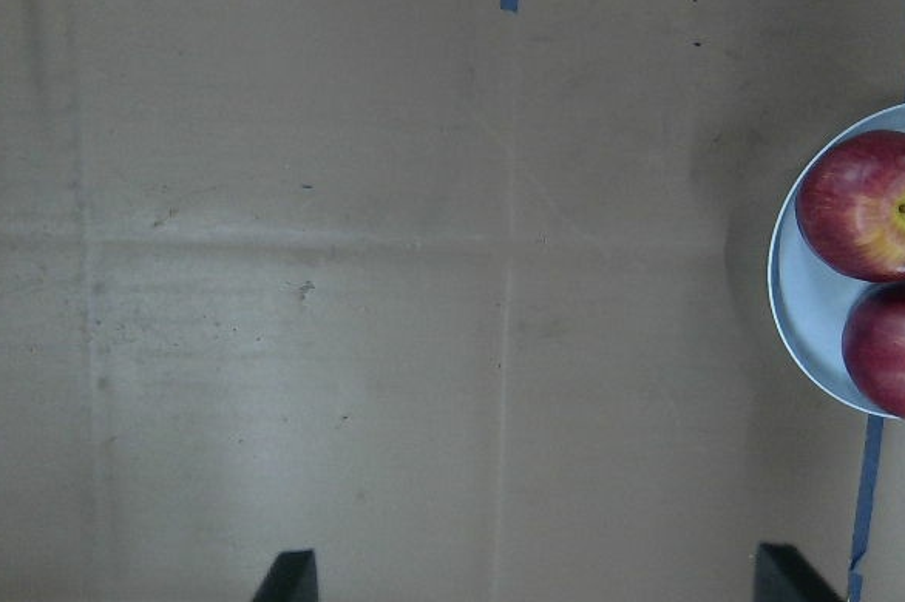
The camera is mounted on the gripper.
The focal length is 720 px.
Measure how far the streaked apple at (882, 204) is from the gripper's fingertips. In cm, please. 29 centimeters
